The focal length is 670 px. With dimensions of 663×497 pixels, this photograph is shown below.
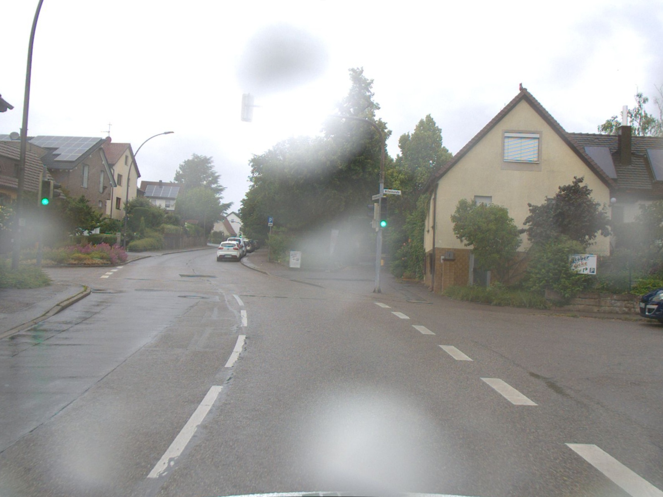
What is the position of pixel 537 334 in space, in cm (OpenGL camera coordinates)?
(423, -167, -1383)

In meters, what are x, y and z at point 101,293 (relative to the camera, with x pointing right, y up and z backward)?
(-6.35, -1.18, -18.36)

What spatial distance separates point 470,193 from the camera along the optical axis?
26928mm

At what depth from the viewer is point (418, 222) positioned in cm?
3344

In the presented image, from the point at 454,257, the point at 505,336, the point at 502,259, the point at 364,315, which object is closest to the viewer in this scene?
the point at 505,336

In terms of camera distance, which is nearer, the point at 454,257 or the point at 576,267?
the point at 576,267

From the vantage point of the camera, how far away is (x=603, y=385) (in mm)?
8140

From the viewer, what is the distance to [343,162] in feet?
141

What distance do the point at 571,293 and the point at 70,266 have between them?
23710 mm

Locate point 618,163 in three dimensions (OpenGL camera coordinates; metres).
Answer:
(13.79, 3.91, -32.43)

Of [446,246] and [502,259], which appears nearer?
[502,259]

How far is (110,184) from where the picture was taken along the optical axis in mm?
71978

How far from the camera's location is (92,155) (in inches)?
2653

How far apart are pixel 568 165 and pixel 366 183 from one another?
66.6ft

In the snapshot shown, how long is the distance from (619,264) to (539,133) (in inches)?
227

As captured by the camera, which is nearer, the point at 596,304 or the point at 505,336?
the point at 505,336

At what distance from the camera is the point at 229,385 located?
7.46 m

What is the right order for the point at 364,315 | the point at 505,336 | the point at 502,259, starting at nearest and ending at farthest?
1. the point at 505,336
2. the point at 364,315
3. the point at 502,259

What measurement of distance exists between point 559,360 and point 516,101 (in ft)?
61.1

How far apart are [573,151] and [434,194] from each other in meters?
5.85

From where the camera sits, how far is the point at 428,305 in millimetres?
20904

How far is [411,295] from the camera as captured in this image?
78.5ft

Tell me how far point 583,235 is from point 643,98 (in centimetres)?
5410
